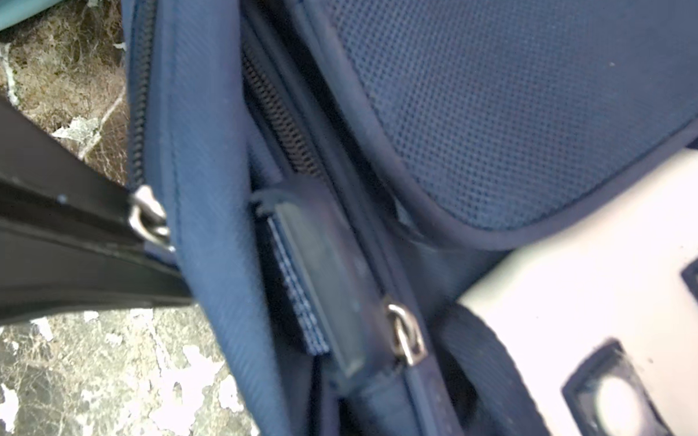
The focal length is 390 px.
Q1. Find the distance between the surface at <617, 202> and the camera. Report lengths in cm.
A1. 12.4 centimetres

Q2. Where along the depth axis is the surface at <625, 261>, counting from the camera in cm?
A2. 12.4 centimetres

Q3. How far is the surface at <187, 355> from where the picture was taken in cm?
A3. 19.5 centimetres

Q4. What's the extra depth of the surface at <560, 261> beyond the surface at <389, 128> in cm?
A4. 2.8 centimetres

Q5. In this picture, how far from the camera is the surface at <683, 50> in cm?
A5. 14.1 centimetres

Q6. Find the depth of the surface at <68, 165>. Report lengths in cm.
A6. 7.2 centimetres

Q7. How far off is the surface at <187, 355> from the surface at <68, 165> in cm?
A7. 14.5 centimetres

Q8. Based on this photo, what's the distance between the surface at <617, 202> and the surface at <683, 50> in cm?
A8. 6.4 centimetres

